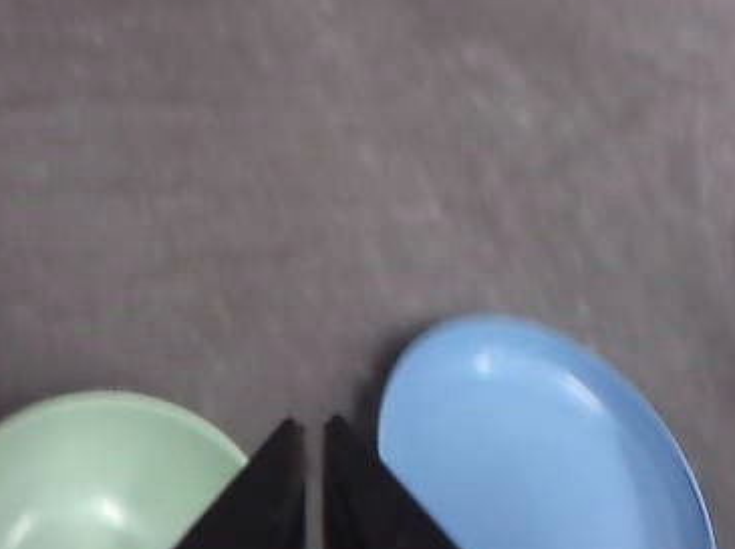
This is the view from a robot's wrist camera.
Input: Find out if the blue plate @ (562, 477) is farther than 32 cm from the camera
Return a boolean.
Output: true
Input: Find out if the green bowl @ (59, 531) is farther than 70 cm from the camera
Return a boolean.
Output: false
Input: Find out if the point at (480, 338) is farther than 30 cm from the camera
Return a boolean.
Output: true
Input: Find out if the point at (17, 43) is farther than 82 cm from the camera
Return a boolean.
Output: false
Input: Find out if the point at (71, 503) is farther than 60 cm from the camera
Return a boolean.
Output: false
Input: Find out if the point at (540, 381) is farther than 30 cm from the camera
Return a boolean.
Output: true
